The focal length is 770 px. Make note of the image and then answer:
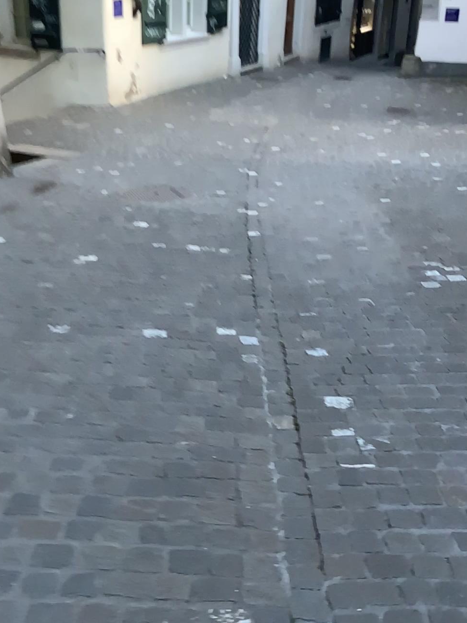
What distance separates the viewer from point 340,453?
256 cm

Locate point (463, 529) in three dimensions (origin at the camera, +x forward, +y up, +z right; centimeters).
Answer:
(217, -59, 63)

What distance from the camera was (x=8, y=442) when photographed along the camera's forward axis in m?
2.49

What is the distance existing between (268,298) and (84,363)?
127 centimetres

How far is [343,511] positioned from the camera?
7.37ft

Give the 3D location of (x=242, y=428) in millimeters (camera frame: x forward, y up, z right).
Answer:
(2723, -405, 32)

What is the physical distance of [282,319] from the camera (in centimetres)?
379

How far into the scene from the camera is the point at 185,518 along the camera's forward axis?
2.18m

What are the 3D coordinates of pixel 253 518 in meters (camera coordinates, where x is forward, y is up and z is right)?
(2.20, -0.58, 0.06)

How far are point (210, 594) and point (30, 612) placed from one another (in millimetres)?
421

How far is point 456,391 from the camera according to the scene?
3028mm

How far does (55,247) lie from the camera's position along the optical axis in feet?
15.7

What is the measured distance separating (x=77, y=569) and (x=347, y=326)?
207cm

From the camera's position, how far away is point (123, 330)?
3545 millimetres

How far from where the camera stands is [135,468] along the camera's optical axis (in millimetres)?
2417
